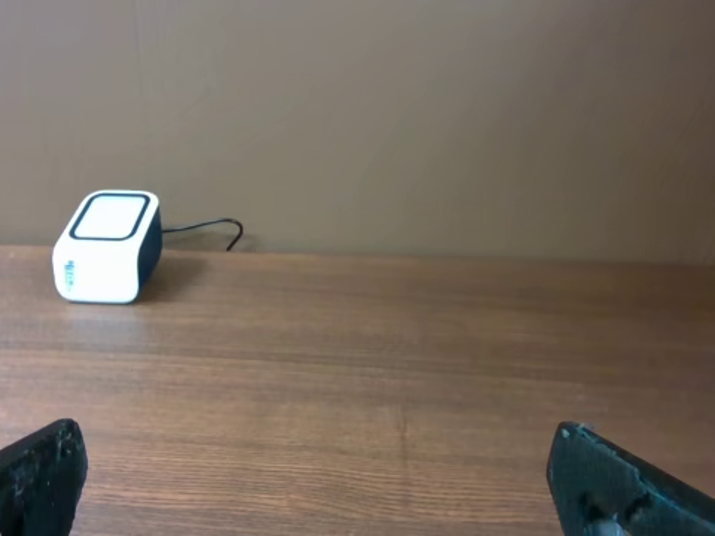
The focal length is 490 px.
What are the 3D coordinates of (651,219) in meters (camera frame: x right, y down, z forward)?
(0.378, -0.063, 0.653)

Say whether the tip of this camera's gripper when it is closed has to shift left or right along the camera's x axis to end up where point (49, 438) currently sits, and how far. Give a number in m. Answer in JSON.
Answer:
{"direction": "left", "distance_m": 0.045}

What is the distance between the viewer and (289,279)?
566mm

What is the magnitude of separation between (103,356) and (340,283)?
26.2cm

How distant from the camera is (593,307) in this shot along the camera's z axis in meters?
0.555

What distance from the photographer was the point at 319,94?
1.848 feet

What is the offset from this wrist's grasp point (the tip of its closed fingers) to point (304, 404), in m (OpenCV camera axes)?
(-0.034, 0.072, 0.281)

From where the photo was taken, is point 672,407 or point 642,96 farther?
point 642,96

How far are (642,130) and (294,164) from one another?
0.420 metres

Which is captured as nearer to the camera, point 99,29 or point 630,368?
point 630,368

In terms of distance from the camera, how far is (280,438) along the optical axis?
1.119ft

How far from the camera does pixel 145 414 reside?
34.9cm

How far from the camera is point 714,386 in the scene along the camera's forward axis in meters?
0.439

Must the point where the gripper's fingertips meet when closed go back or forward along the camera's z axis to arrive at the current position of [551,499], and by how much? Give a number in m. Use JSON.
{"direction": "forward", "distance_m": 0.219}

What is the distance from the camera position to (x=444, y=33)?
1.785 ft

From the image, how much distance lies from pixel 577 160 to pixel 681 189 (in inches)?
5.64

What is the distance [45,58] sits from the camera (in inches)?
20.72

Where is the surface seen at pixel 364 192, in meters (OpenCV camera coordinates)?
(0.007, -0.095, 0.617)

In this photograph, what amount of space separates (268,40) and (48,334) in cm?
38.6

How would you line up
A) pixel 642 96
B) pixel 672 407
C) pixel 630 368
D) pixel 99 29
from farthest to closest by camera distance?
1. pixel 642 96
2. pixel 99 29
3. pixel 630 368
4. pixel 672 407

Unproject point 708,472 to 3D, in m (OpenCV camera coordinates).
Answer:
(0.238, 0.140, 0.348)

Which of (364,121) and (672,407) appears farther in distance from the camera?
(364,121)

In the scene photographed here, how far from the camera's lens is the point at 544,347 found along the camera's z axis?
473 millimetres

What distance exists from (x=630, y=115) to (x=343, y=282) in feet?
1.289

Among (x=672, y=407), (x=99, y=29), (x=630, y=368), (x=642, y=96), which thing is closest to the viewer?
(x=672, y=407)

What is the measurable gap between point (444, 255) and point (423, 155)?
0.456ft

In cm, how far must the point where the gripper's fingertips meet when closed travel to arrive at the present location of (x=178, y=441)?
27.7
